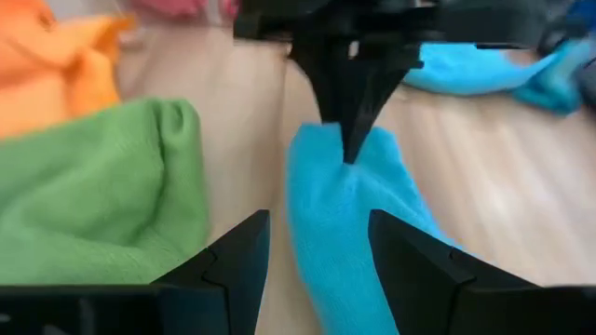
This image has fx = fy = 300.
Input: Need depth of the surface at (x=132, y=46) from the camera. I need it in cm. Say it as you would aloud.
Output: thirty-one centimetres
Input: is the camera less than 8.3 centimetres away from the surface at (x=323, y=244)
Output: no
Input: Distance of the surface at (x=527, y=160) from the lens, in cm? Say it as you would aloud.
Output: thirty centimetres
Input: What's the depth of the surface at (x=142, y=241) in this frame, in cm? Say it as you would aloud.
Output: seventeen centimetres
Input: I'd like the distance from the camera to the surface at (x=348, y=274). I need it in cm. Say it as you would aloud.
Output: seventeen centimetres
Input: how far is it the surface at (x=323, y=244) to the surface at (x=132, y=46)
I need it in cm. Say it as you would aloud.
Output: twenty-nine centimetres
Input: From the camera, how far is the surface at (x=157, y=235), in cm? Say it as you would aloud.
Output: eighteen centimetres
